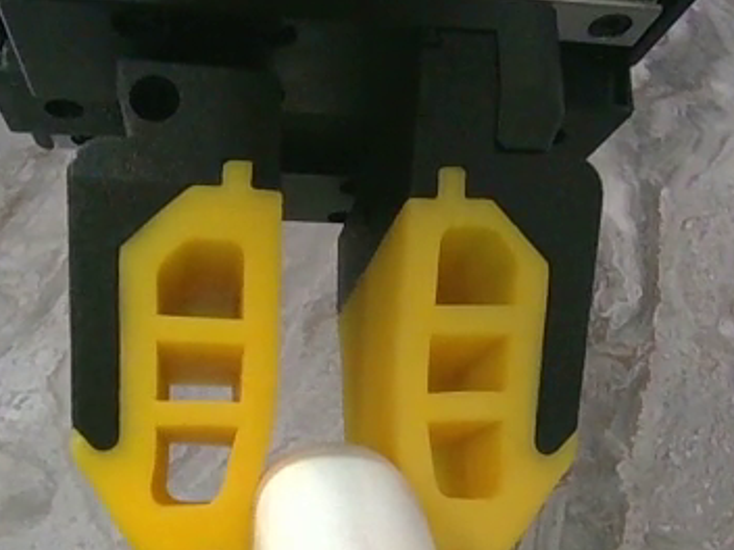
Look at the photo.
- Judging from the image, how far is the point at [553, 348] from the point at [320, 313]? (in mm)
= 241
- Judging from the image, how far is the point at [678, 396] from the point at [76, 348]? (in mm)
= 323
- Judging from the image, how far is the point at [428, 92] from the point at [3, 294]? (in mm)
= 261
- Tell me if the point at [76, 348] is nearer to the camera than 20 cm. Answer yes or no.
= Yes
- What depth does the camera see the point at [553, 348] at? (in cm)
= 10.8
